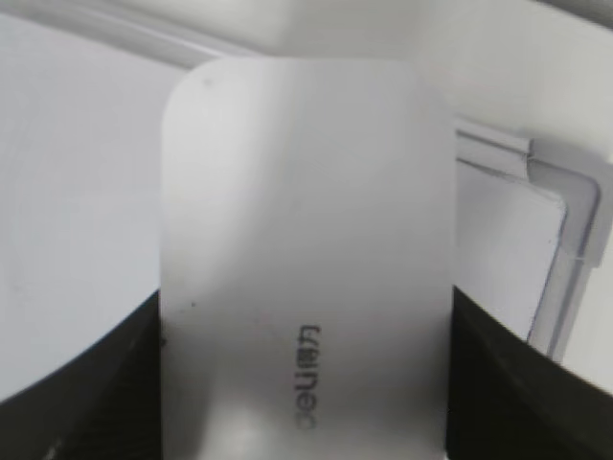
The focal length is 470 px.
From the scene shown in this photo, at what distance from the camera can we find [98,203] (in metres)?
0.210

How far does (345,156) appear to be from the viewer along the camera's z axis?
3.68 inches

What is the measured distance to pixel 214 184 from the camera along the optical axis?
0.309ft

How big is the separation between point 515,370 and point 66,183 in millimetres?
196

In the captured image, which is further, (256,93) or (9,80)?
(9,80)

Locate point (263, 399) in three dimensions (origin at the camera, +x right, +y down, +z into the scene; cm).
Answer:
(-0.9, 3.7, 9.4)

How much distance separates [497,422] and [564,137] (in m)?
0.186

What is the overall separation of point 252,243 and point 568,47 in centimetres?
20.5

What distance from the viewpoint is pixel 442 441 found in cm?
9.7

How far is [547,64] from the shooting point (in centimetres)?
22.4

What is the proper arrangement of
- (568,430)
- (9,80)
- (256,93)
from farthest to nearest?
(9,80) > (256,93) > (568,430)

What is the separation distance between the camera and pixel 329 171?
9.4cm

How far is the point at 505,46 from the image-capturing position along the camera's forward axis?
0.223 m

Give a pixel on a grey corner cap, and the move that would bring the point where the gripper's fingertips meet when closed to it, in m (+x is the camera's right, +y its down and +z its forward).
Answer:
(581, 182), offset (0.132, -0.040, 0.106)

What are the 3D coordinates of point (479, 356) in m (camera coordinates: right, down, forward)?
(0.031, 0.026, 0.086)

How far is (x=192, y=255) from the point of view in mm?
94

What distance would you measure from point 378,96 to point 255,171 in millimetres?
29

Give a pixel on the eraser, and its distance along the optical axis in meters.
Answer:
(305,260), 0.094 meters

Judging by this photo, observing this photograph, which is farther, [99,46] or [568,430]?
[99,46]
